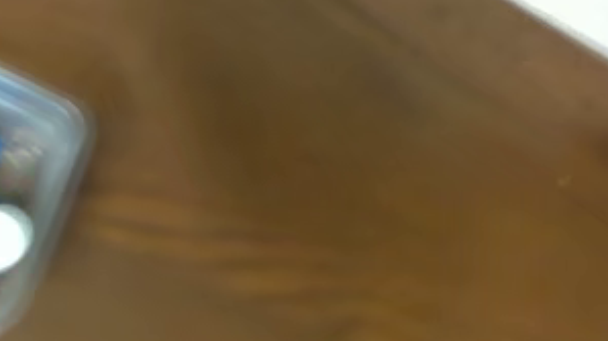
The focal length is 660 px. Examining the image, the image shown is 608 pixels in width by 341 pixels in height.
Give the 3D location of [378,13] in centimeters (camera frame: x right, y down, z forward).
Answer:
(6.0, -13.5, 59.2)

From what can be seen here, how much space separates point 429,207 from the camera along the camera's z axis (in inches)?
22.79

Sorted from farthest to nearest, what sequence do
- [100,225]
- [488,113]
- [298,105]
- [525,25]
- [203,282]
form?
[525,25] > [488,113] > [298,105] > [203,282] > [100,225]

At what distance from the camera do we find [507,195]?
2.041 ft

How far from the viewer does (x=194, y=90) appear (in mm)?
493

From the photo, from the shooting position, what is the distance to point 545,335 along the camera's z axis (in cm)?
61.2

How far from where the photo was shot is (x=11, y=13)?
0.434 metres

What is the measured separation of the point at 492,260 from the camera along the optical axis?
60.0cm

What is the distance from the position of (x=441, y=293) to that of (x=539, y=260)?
0.109 m

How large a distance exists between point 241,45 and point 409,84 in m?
0.155

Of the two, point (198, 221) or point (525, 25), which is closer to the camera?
point (198, 221)

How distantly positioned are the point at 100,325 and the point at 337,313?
18.2cm

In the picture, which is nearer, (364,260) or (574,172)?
(364,260)

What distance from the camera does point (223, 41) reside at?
51.2cm

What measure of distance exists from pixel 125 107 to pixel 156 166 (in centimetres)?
4.8

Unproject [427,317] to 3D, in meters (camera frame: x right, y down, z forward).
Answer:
(0.093, 0.116, 0.556)

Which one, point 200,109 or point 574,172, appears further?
point 574,172

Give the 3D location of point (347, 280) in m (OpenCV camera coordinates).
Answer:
(0.031, 0.084, 0.527)

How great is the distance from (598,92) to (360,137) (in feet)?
0.912

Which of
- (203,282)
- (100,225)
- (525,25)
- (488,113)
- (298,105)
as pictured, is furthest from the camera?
(525,25)

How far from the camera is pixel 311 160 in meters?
0.531

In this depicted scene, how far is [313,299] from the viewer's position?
509 mm
